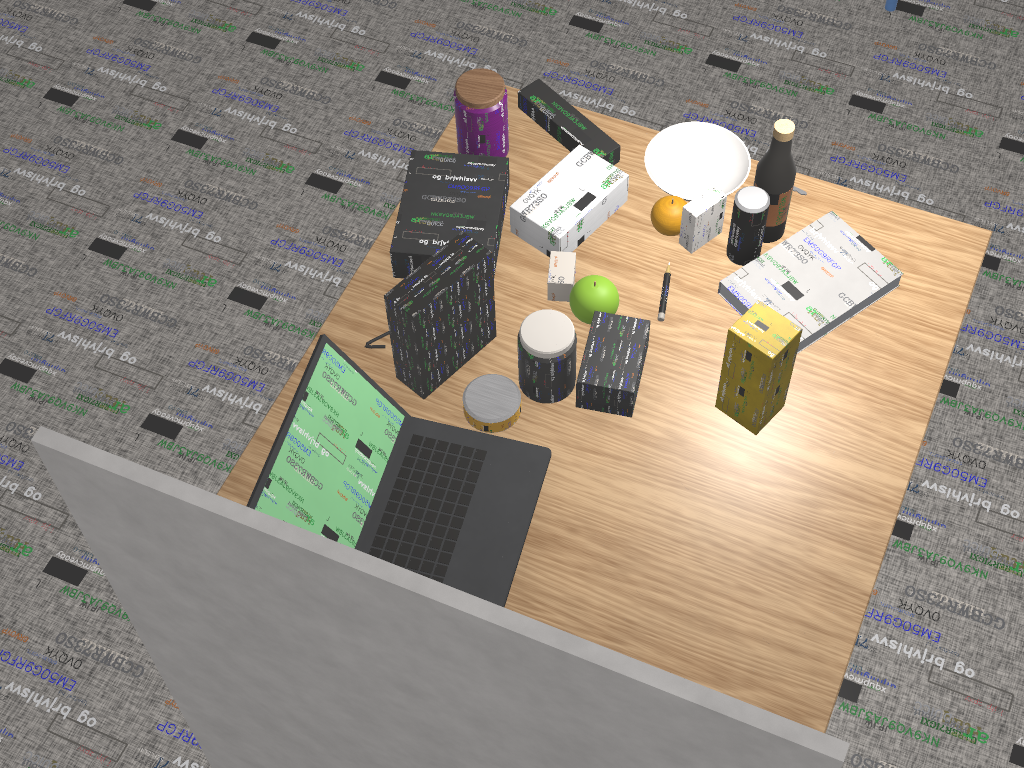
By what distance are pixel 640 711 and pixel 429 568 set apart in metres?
0.570

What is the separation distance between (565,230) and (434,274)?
30.4 cm

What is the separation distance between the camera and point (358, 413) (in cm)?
207.0

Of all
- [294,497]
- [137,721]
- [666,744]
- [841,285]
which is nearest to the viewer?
[666,744]

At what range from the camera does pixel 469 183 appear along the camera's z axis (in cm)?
233.2

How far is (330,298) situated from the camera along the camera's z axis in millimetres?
3270

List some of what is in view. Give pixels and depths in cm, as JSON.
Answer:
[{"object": "box", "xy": [565, 121], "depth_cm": 243.7}]

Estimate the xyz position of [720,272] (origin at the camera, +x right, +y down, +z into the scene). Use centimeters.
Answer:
(32.4, -17.4, 230.5)

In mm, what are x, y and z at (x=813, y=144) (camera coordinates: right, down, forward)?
(711, -565, 3494)

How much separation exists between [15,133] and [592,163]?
5.953ft

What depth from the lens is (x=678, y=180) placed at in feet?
7.898

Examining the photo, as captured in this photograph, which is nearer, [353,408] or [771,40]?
[353,408]

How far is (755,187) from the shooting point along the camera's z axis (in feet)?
7.298

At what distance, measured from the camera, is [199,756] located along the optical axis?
2.693 m

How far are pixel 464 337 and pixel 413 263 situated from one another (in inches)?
7.11

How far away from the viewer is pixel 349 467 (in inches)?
80.35

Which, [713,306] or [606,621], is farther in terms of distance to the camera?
[713,306]

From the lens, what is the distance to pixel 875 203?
93.57 inches
